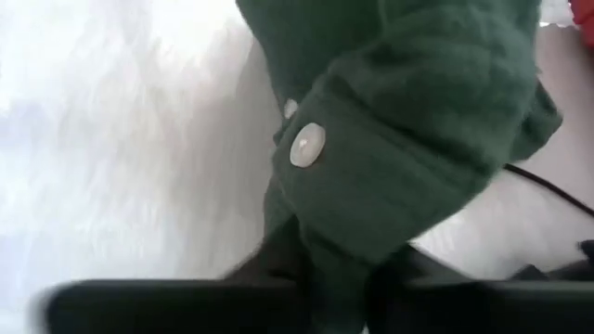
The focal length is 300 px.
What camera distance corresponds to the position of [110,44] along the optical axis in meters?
0.239

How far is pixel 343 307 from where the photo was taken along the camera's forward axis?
76mm

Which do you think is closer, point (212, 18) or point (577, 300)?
point (577, 300)

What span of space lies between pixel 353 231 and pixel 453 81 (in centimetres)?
4.0

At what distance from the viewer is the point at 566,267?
0.219 m

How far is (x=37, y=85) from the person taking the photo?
0.213 m

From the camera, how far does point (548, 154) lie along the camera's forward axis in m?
0.290

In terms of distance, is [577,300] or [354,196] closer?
[577,300]

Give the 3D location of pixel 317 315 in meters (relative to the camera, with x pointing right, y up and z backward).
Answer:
(0.005, -0.038, -0.077)

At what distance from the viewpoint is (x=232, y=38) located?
0.266 m

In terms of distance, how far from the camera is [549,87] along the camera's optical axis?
0.330m

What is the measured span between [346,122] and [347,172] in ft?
0.042

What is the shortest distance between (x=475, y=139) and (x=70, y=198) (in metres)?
0.223

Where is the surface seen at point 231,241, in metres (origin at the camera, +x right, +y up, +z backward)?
(-0.043, -0.048, -0.199)

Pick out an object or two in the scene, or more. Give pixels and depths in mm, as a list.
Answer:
- white button (307, 147): 83 mm

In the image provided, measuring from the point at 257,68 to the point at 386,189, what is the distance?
217mm

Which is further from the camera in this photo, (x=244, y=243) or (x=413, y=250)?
(x=244, y=243)

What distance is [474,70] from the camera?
65 millimetres
